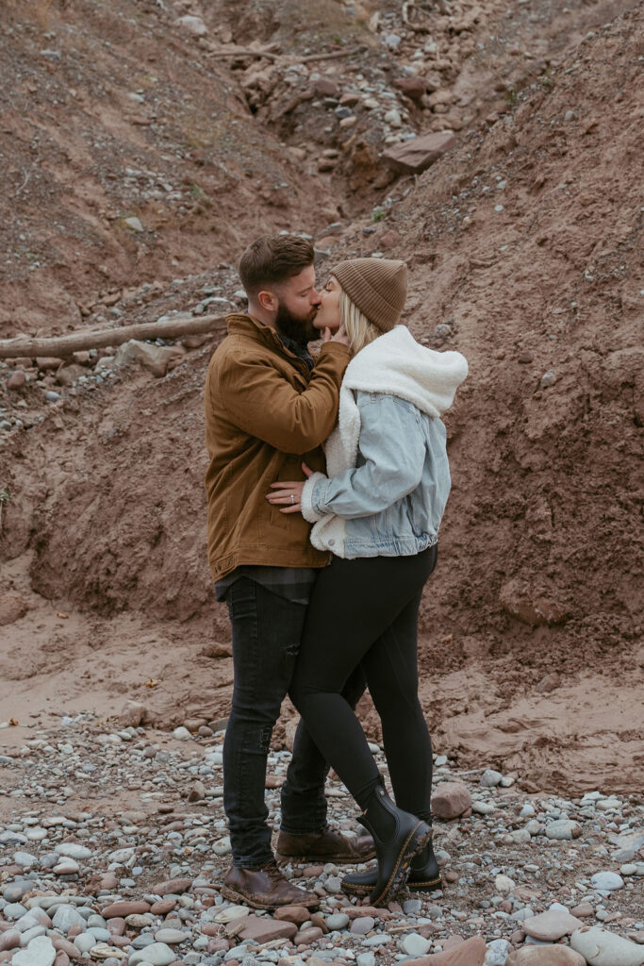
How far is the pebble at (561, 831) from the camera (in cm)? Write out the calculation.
Endpoints: (545, 830), (582, 830)
True span: about 13.6 cm
Span in the image = 582 - 545 = 37 px
Focal length: about 990 px
Distance from the camera = focal length * true span / span in the image = 990 * 13.6 / 37 = 363.9 cm
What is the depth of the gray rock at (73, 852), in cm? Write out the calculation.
Endpoints: (56, 845), (91, 856)
True span: about 13.4 cm
Span in the image = sqrt((91 - 56)^2 + (856 - 845)^2) = 37 px
Distance from the camera = focal length * true span / span in the image = 990 * 13.4 / 37 = 358.5 cm
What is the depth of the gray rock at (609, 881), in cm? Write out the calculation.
Endpoints: (590, 881), (623, 881)
True span: about 10.6 cm
Span in the image = 623 - 590 = 33 px
Distance from the camera = focal length * true span / span in the image = 990 * 10.6 / 33 = 318.0 cm
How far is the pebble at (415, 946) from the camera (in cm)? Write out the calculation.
Endpoints: (399, 944), (431, 944)
True span: about 8.7 cm
Span in the image = 431 - 399 = 32 px
Distance from the camera = focal length * true span / span in the image = 990 * 8.7 / 32 = 269.2 cm
